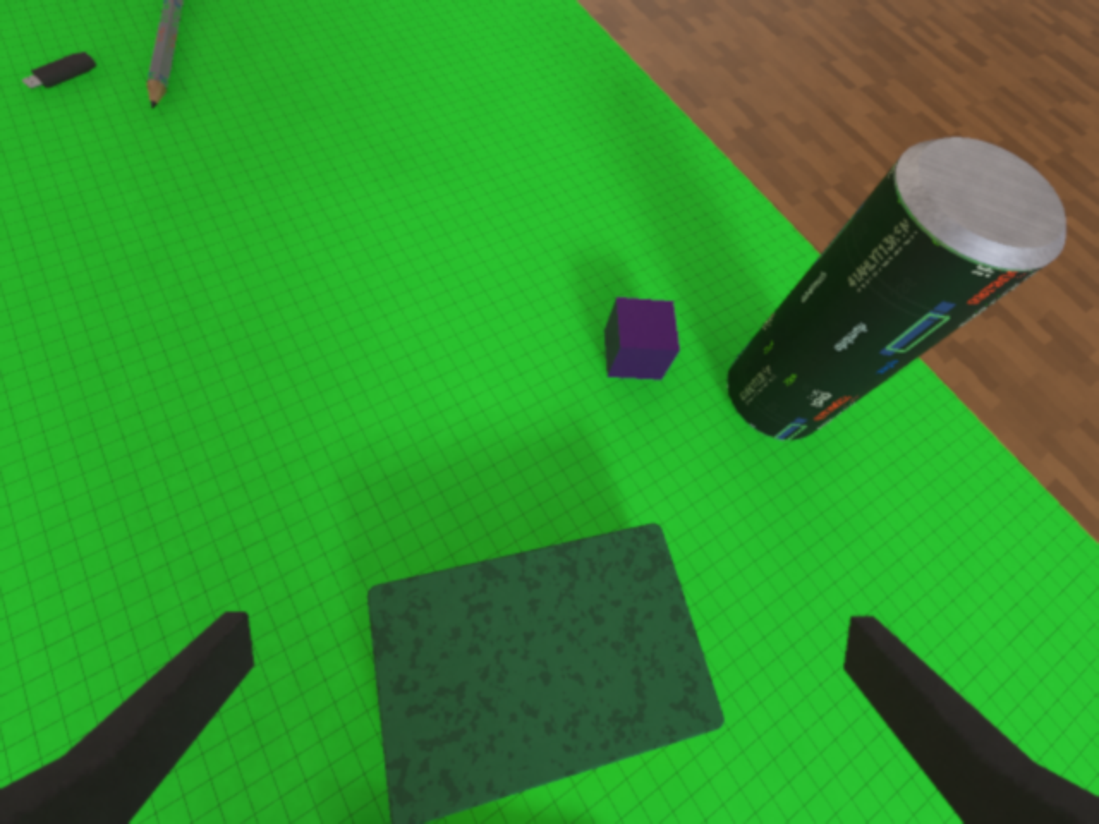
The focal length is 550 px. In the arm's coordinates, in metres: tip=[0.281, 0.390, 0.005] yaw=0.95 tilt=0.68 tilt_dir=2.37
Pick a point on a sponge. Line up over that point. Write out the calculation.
Sponge: pixel (533, 670)
Spot straight below the gripper: (511, 660)
Error right in the picture ≈ 0.008 m
Error up in the picture ≈ -0.003 m
Picture right, in the arm's axes = (cos(yaw), sin(yaw)) = (cos(0.95), sin(0.95)) = (0.582, 0.813)
Picture up, in the arm's axes = (-sin(yaw), cos(yaw)) = (-0.813, 0.582)
Move = error right × picture right + error up × picture up = 0.008 × (0.582, 0.813) + (-0.003) × (-0.813, 0.582) = (0.007, 0.005) m
New position = tip + move = (0.281, 0.390) + (0.007, 0.005) = (0.288, 0.395) m
Length of the move = √(0.007² + 0.005²) = 0.009 m
Lined up to begin with (within 0.02 m)? 0.009 < 0.02, so yes
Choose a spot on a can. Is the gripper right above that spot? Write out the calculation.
Can: pixel (897, 282)
Spot straight below the gripper: (511, 660)
Error right in the picture ≈ 0.113 m
Error up in the picture ≈ 0.108 m
Picture right, in the arm's axes = (cos(yaw), sin(yaw)) = (cos(0.95), sin(0.95)) = (0.582, 0.813)
Picture up, in the arm's axes = (-sin(yaw), cos(yaw)) = (-0.813, 0.582)
Move = error right × picture right + error up × picture up = 0.113 × (0.582, 0.813) + 0.108 × (-0.813, 0.582) = (-0.022, 0.155) m
New position = tip + move = (0.281, 0.390) + (-0.022, 0.155) = (0.259, 0.545) m
Length of the move = √((-0.022)² + 0.155²) = 0.157 m
Lined up (within 0.02 m)? 0.157 ≥ 0.02, so no
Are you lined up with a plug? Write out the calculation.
Plug: pixel (60, 71)
Spot straight below the gripper: (511, 660)
Error right in the picture ≈ -0.264 m
Error up in the picture ≈ 0.303 m
Picture right, in the arm's axes = (cos(yaw), sin(yaw)) = (cos(0.95), sin(0.95)) = (0.582, 0.813)
Picture up, in the arm's axes = (-sin(yaw), cos(yaw)) = (-0.813, 0.582)
Move = error right × picture right + error up × picture up = -0.264 × (0.582, 0.813) + 0.303 × (-0.813, 0.582) = (-0.400, -0.038) m
New position = tip + move = (0.281, 0.390) + (-0.400, -0.038) = (-0.119, 0.352) m
Length of the move = √((-0.400)² + (-0.038)²) = 0.402 m
Lined up (within 0.02 m)? 0.402 ≥ 0.02, so no
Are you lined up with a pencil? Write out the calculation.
Pencil: pixel (163, 50)
Spot straight below the gripper: (511, 660)
Error right in the picture ≈ -0.215 m
Error up in the picture ≈ 0.326 m
Picture right, in the arm's axes = (cos(yaw), sin(yaw)) = (cos(0.95), sin(0.95)) = (0.582, 0.813)
Picture up, in the arm's axes = (-sin(yaw), cos(yaw)) = (-0.813, 0.582)
Move = error right × picture right + error up × picture up = -0.215 × (0.582, 0.813) + 0.326 × (-0.813, 0.582) = (-0.390, 0.015) m
New position = tip + move = (0.281, 0.390) + (-0.390, 0.015) = (-0.109, 0.405) m
Length of the move = √((-0.390)² + 0.015²) = 0.390 m
Lined up (within 0.02 m)? 0.390 ≥ 0.02, so no
